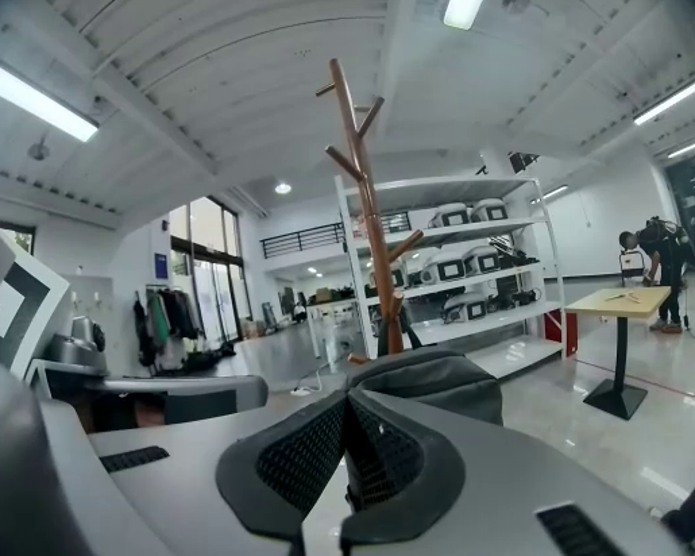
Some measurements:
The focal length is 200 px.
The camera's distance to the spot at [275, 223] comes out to 24.3 feet.
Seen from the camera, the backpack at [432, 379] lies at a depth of 0.9 feet.
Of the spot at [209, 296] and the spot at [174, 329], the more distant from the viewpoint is the spot at [209, 296].
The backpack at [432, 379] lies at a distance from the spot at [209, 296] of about 18.8 feet.
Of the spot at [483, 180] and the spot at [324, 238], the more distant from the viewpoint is the spot at [324, 238].
